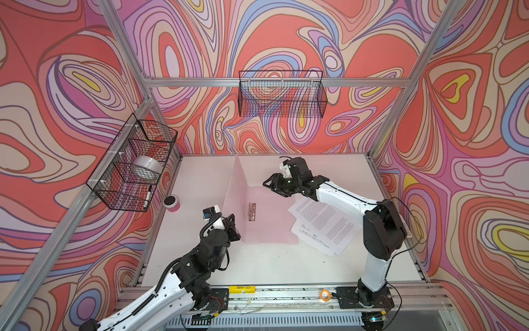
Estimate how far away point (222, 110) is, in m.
1.06
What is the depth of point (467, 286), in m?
0.68
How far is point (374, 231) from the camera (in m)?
0.48
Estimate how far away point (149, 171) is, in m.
0.72
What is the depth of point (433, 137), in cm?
80.8
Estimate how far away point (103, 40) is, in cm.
71.0
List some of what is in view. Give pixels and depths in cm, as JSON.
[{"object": "pink cup with black lid", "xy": [170, 202], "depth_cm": 95.0}, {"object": "white tape roll in basket", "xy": [149, 163], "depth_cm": 73.9}, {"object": "orange tape ring", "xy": [325, 295], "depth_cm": 75.8}]
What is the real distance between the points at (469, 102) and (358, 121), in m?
0.48
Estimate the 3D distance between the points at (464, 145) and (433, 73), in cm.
35.6
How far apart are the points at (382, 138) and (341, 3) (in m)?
0.72
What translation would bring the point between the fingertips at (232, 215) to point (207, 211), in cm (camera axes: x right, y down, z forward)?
-6.1, -3.8, -12.5
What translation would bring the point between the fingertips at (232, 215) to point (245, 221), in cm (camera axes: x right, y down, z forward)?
2.8, 6.7, 18.8
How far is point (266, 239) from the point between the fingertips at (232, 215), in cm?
22.1
